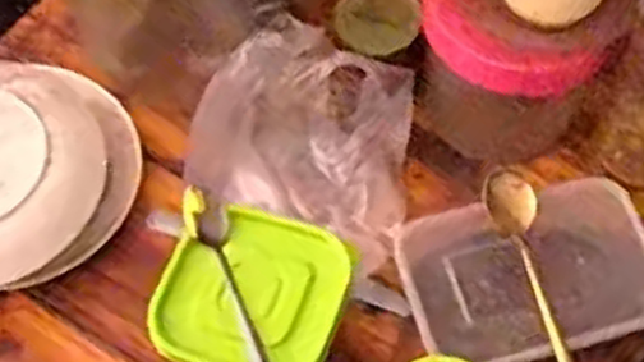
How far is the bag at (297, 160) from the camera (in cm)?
73.3
